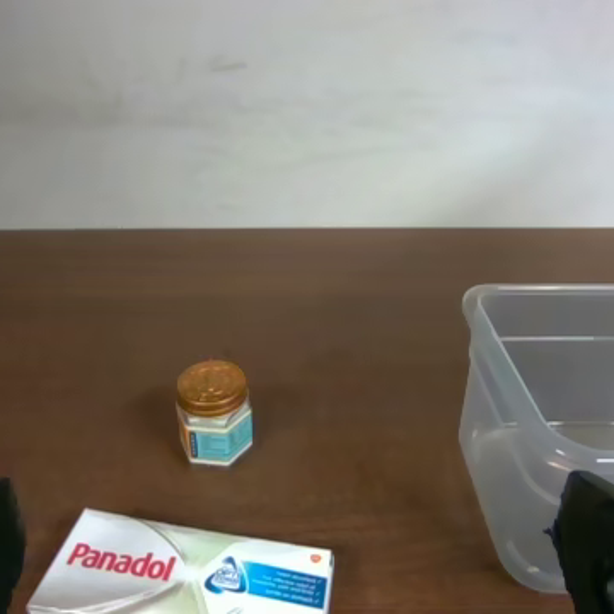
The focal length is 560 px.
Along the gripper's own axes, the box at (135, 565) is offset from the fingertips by 7 centimeters left, 13 centimeters down and 9 centimeters forward.
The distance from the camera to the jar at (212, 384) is 31 centimeters.
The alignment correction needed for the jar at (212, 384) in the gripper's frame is 5 centimeters left and 10 centimeters down.
